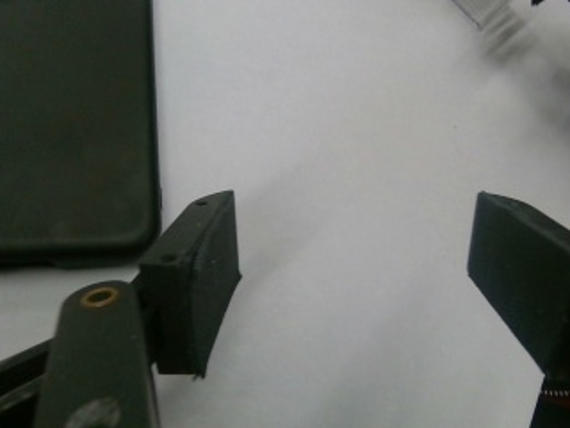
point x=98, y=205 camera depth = 131 mm
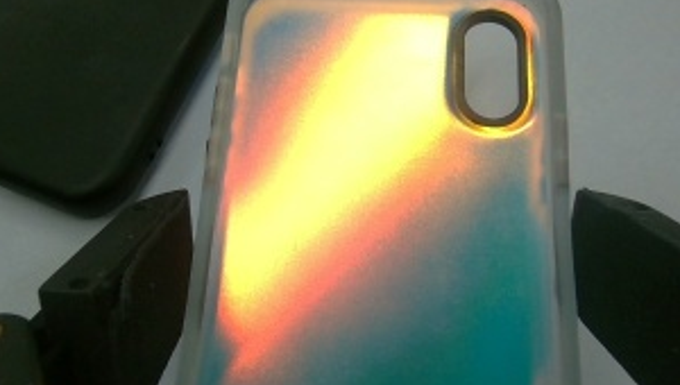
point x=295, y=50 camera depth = 89 mm
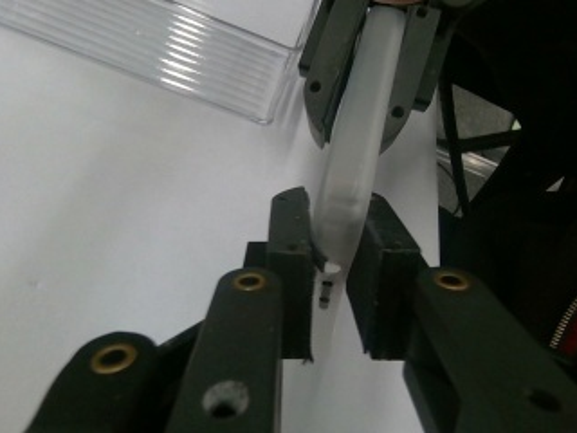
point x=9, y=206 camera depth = 221 mm
